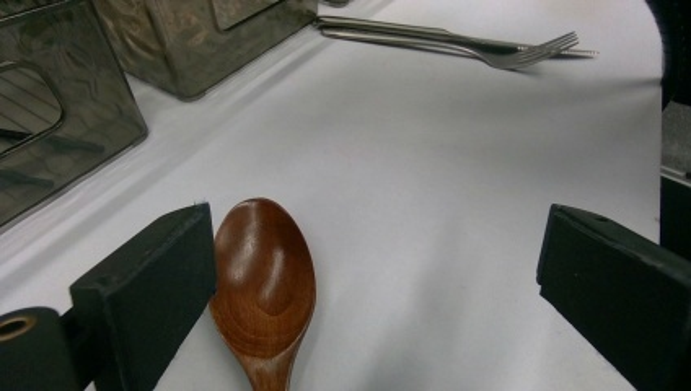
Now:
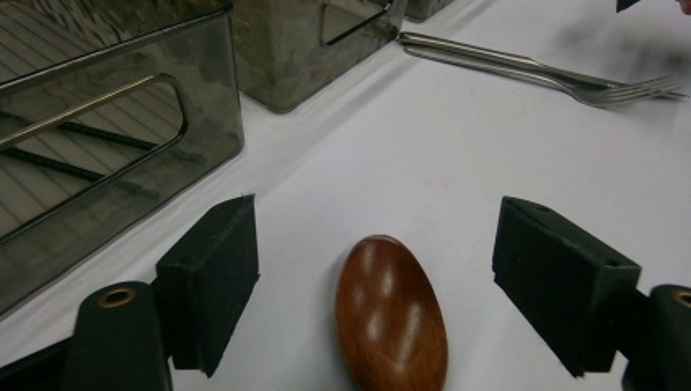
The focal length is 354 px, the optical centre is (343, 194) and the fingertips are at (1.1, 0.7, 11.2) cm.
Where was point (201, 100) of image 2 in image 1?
[79, 87]
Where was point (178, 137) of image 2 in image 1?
[55, 126]
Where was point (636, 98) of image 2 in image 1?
[540, 57]
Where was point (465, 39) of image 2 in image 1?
[381, 18]
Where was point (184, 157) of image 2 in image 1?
[75, 146]
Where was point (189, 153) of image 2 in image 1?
[80, 141]
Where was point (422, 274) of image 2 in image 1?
[296, 231]
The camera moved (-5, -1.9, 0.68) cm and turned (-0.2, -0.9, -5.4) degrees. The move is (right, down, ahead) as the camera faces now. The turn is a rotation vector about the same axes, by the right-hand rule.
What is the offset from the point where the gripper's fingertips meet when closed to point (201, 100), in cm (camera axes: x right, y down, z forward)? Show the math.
In image 1: (79, 87)
Lens distortion: small
Without the rotation = (79, 87) rotated by (0.2, 0.9, 5.4) degrees = (98, 63)
Parallax in x = 98 − 201 = -103 px
Pixels from centre = 98 − 343 = -245 px
Depth = (focal length × move right − pixels from centre × move ahead) / parallax = (354 × (-5) − (-245) × 0.68) / (-103) = (-1770 − (-166.6)) / (-103) = -1603.4 / (-103) = 15.6 cm
Right of the camera = (x − centre x) × depth / focal length = (201 − 343) × 15.6 / 354 = -6.3 cm
Down from the camera = (y − centre y) × depth / focal length = (100 − 194) × 15.6 / 354 = -4.1 cm
Offset = (right, down, depth) − fingertips = (-6.3, -4.1, 15.6) − (1.1, 0.7, 11.2) = (-7.4, -4.8, 4.4) cm
Between the fingers? no
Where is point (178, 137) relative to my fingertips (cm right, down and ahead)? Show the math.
In image 1: (55, 126)
Lens distortion: small
Without the rotation = (55, 126) rotated by (0.2, 0.9, 5.4) degrees = (71, 99)
Parallax in x = 71 − 178 = -107 px
Pixels from centre = 71 − 343 = -272 px
Depth = (focal length × move right − pixels from centre × move ahead) / parallax = (354 × (-5) − (-272) × 0.68) / (-107) = (-1770 − (-184.96)) / (-107) = -1585.04 / (-107) = 14.8 cm
Right of the camera = (x − centre x) × depth / focal length = (178 − 343) × 14.8 / 354 = -6.9 cm
Down from the camera = (y − centre y) × depth / focal length = (137 − 194) × 14.8 / 354 = -2.4 cm
Offset = (right, down, depth) − fingertips = (-6.9, -2.4, 14.8) − (1.1, 0.7, 11.2) = (-8.0, -3.1, 3.6) cm
Between the fingers? no
